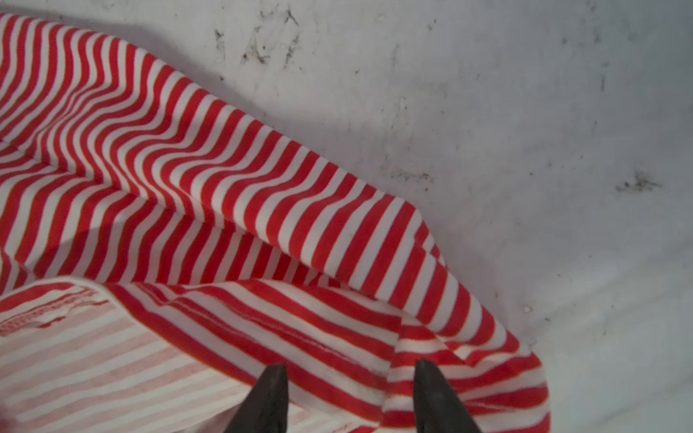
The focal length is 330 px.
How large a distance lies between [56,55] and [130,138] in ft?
0.21

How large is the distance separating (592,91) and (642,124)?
2.0cm

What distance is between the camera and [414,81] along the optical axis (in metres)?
0.13

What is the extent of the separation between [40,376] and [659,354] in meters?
0.25

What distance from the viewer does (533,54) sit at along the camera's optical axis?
0.12 metres

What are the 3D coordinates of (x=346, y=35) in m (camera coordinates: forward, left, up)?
(0.131, 0.000, 0.071)

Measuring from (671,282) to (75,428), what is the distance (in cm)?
25.4

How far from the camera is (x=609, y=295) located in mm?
126

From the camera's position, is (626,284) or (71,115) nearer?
(626,284)

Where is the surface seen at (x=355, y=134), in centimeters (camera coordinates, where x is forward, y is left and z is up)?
(13.7, -0.4, 3.3)

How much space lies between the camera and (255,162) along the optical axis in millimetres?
135

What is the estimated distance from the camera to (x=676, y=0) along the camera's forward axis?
10.6 centimetres

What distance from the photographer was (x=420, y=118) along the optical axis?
0.428 ft

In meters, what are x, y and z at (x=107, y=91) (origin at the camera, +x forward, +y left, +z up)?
(0.150, 0.113, 0.055)

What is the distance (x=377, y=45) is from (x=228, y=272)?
108mm

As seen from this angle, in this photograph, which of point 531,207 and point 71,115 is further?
point 71,115

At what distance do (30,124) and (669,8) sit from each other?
27.5cm

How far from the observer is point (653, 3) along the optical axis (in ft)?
0.35

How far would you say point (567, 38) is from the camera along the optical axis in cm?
11.5

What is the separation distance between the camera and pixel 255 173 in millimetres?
133
